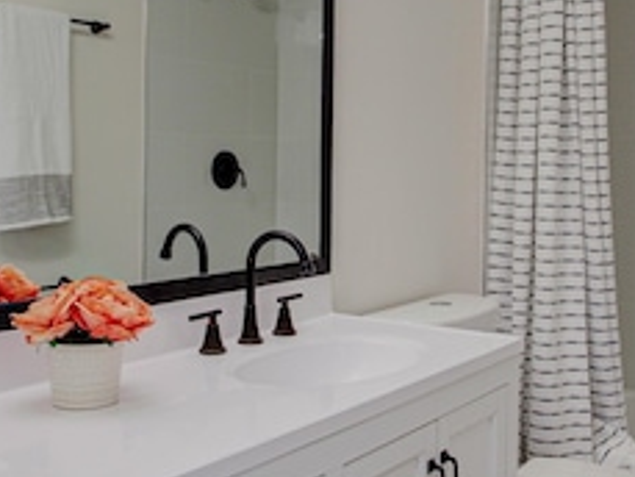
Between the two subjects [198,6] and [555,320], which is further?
[555,320]

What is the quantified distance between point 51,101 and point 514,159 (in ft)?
5.15

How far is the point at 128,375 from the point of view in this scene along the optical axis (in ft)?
4.98

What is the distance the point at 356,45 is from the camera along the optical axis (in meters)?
2.12

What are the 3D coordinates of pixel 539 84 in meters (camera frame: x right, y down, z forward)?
(0.69, -0.48, 2.56)

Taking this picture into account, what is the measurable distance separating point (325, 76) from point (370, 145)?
0.87ft

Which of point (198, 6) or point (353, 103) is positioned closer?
point (198, 6)

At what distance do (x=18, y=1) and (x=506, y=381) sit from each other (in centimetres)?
117

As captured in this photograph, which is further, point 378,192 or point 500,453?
point 378,192

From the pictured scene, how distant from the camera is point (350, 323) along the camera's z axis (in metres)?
1.99

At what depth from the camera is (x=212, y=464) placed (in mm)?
1060

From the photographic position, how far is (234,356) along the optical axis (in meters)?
1.68

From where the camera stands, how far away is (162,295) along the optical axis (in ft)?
5.45

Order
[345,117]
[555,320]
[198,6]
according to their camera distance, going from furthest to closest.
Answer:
[555,320] > [345,117] > [198,6]

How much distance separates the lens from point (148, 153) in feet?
5.43

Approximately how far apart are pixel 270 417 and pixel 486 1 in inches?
71.5

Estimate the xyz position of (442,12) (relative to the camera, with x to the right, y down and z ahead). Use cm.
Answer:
(37, -67, 245)

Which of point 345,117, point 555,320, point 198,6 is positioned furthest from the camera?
point 555,320

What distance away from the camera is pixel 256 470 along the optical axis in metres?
1.13

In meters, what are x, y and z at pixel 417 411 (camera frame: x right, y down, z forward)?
(0.17, 0.29, 1.46)

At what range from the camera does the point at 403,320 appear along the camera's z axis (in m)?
2.06

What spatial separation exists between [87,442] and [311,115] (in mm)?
1069

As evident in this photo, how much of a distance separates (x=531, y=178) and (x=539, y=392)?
25.5 inches
